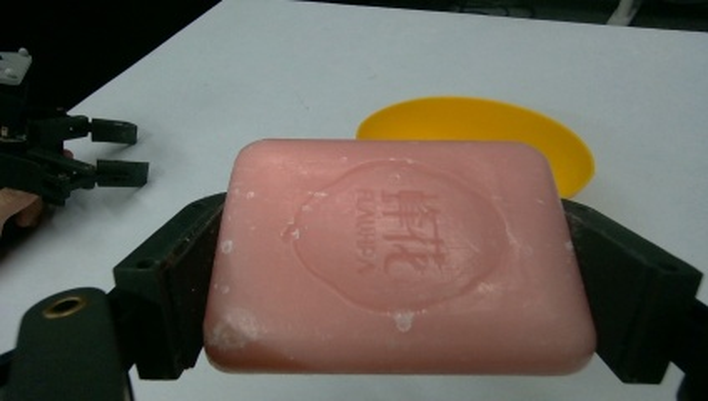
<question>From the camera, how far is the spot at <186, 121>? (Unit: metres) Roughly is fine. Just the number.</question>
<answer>0.39</answer>
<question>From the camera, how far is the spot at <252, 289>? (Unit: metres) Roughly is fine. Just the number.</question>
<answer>0.07</answer>
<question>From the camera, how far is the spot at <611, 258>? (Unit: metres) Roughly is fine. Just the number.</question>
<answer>0.07</answer>
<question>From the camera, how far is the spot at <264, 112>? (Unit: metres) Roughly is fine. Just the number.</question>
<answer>0.36</answer>
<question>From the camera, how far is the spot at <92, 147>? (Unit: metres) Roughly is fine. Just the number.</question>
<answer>0.40</answer>
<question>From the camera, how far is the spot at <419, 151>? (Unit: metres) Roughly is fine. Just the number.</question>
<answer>0.08</answer>
